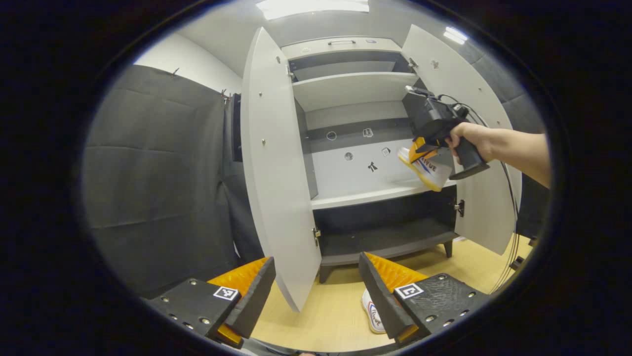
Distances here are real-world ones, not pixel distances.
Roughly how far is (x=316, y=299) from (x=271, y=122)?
1.619 ft

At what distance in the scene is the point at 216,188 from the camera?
0.931 m

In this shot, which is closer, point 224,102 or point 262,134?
point 262,134

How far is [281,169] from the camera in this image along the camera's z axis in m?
0.285

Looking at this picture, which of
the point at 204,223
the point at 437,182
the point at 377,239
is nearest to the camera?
the point at 437,182

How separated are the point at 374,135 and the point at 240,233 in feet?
3.281

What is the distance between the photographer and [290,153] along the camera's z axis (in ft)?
1.167

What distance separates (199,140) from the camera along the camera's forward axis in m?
0.885

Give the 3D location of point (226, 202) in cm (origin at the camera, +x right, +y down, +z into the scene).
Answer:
(-58.1, 16.0, 90.2)

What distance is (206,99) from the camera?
2.957 ft

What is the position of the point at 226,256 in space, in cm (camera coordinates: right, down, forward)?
(-65.0, 61.9, 89.3)

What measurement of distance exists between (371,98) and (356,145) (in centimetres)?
27.4

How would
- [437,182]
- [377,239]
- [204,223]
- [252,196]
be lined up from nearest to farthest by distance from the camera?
1. [252,196]
2. [437,182]
3. [377,239]
4. [204,223]

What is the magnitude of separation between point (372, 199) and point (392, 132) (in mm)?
431

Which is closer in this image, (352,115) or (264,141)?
(264,141)

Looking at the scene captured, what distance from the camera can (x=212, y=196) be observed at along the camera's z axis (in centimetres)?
91.2

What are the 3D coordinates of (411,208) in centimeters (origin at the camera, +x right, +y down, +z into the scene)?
(41.5, 13.3, 58.6)

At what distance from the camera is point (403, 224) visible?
21.80 inches

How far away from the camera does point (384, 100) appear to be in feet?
2.024

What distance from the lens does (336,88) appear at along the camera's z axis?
0.520 m

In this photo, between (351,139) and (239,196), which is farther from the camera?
(239,196)

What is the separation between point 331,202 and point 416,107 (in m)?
0.578

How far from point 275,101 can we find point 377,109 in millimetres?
543
